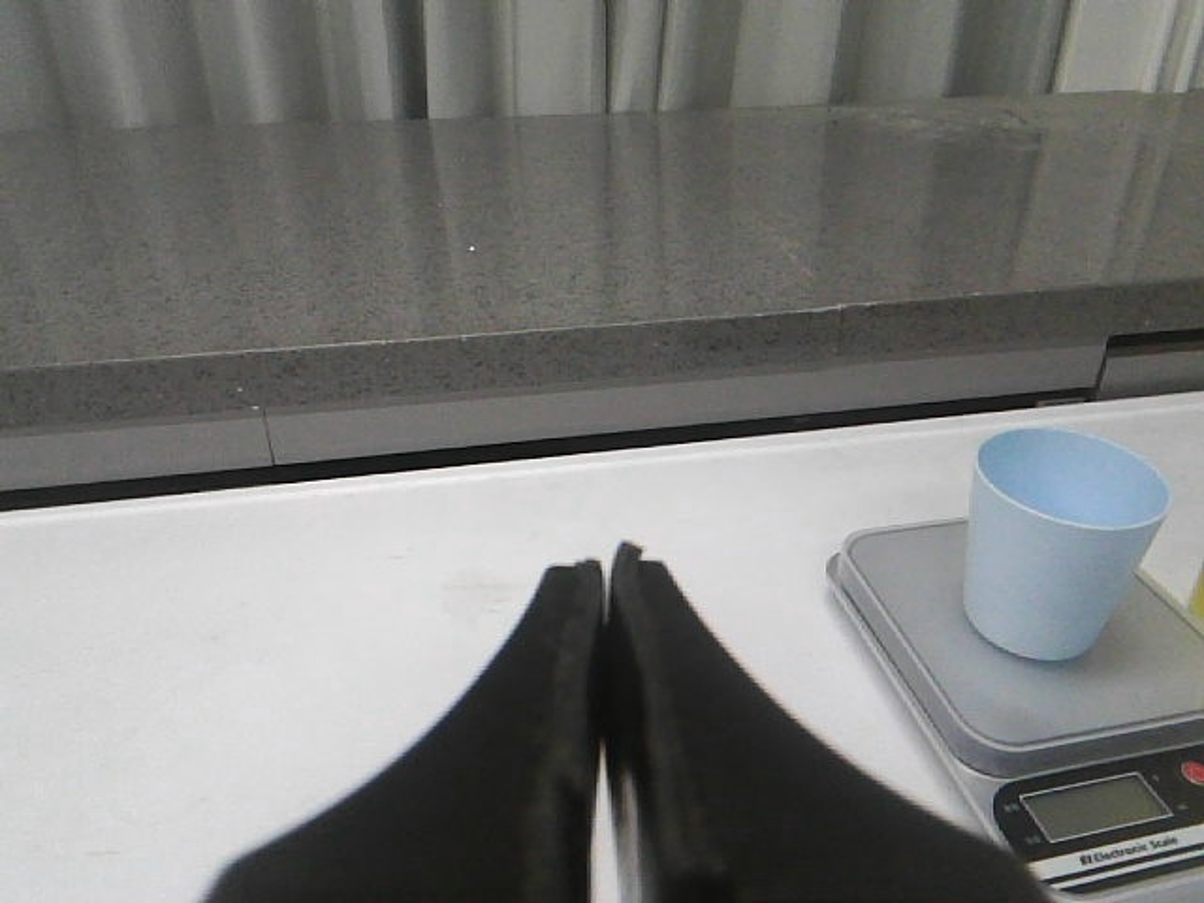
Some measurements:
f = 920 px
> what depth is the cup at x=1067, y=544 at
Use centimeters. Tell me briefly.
In camera coordinates, the cup at x=1067, y=544 has a depth of 36.5cm.
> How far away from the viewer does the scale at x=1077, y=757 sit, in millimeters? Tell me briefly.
The scale at x=1077, y=757 is at a depth of 374mm.
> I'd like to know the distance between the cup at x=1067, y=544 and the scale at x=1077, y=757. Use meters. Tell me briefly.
The Euclidean distance from the cup at x=1067, y=544 to the scale at x=1077, y=757 measures 0.087m.
